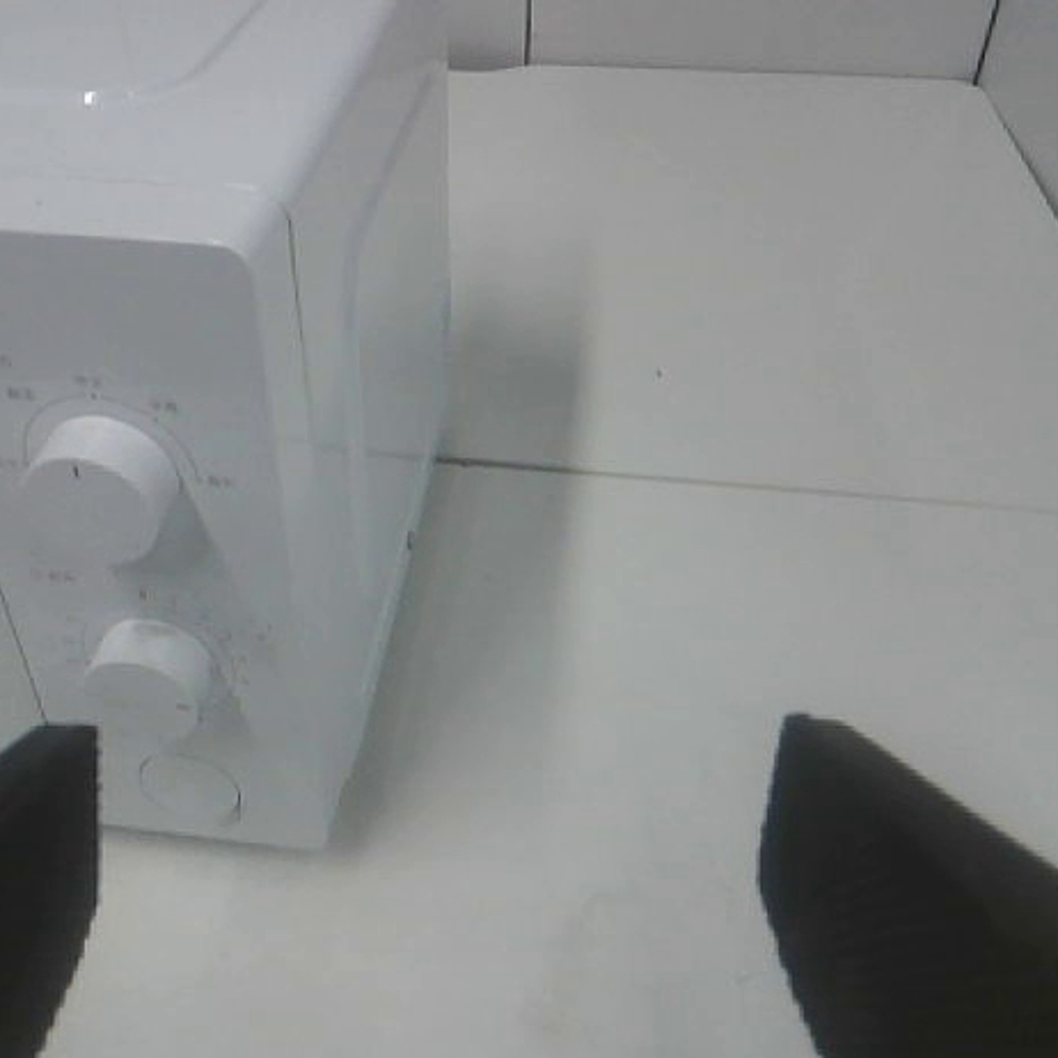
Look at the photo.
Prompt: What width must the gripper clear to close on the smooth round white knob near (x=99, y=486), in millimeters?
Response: 36

